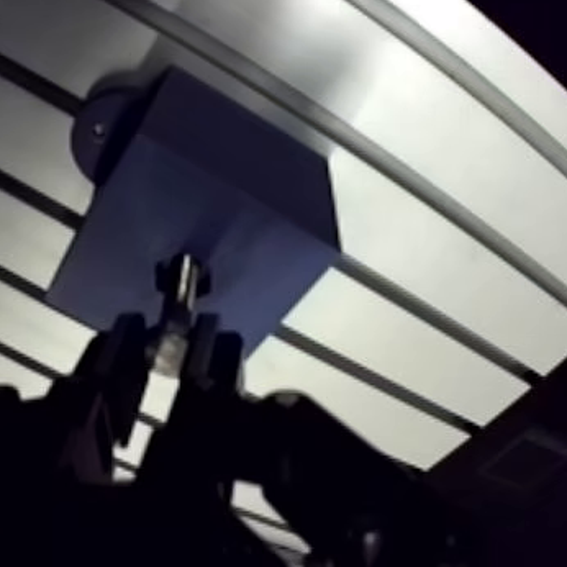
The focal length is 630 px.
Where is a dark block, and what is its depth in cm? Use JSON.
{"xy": [213, 190], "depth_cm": 18.6}
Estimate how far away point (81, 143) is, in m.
0.239
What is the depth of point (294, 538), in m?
0.425
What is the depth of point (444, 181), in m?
0.260
